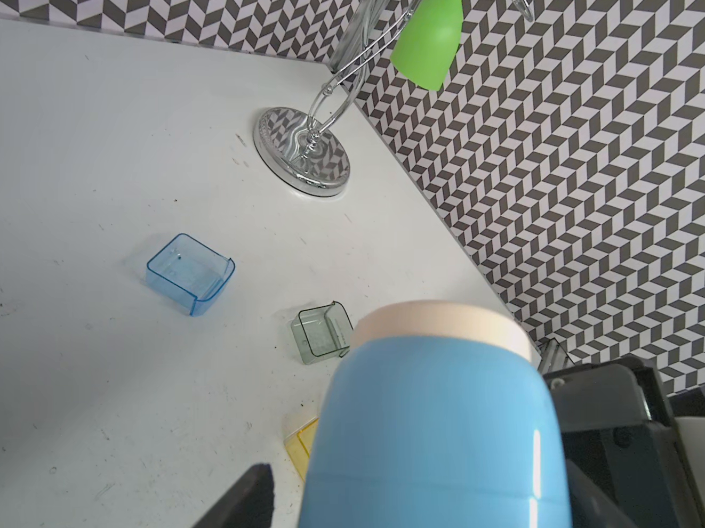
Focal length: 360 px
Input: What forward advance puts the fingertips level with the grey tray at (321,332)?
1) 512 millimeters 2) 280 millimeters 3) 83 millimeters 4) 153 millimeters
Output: 2
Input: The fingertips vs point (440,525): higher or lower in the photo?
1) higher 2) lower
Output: 1
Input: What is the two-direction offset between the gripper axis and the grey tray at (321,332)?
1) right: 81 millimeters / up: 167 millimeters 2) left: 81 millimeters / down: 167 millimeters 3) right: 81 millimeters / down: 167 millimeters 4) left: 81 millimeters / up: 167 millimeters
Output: 2
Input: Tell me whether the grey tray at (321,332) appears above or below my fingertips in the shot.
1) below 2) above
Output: 2
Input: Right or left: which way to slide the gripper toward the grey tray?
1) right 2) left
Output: 2
